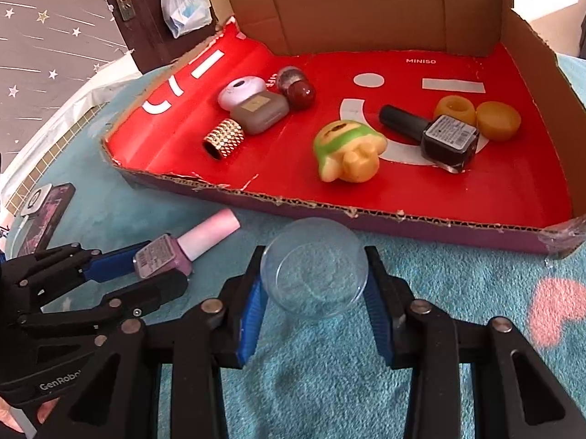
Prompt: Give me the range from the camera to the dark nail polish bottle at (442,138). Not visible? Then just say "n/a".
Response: Depth: 16.8 cm.

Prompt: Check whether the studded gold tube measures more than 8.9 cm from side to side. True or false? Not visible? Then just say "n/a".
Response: False.

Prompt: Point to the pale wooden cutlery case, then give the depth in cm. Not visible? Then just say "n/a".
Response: n/a

